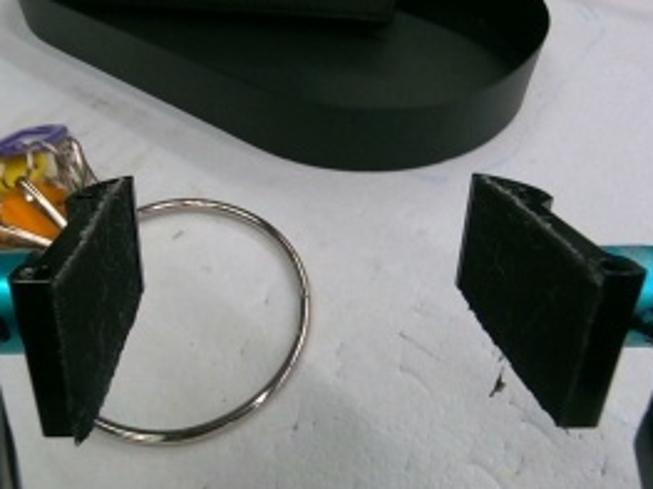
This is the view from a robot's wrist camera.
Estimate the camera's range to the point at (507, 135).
about 23.0 centimetres
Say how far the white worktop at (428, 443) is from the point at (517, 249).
about 7.1 centimetres
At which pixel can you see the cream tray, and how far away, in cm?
no cream tray in view
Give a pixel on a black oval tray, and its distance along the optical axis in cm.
(316, 83), 25.0 centimetres
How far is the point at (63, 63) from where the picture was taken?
about 25.7 centimetres
